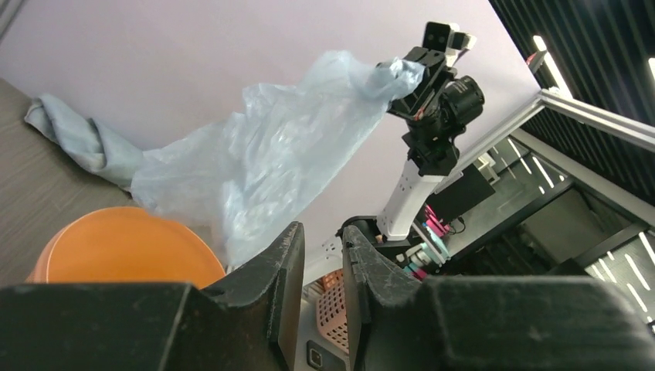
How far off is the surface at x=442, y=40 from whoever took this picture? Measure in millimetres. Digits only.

479

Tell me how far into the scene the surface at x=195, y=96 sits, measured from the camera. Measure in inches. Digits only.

32.7

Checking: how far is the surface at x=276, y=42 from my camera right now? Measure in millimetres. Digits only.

791

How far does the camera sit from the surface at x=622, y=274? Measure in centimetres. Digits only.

365.8

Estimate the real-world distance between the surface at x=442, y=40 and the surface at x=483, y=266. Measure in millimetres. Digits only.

5092

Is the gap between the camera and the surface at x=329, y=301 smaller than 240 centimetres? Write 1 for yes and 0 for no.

1

